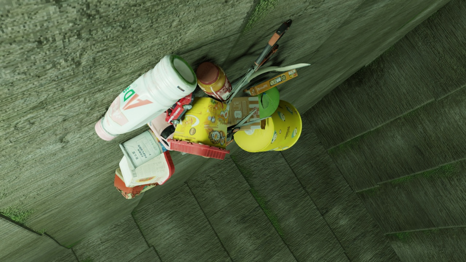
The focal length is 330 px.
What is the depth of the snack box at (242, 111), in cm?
96.1
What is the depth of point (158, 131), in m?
0.741
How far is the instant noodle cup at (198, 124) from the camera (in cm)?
74.0
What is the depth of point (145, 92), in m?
0.515
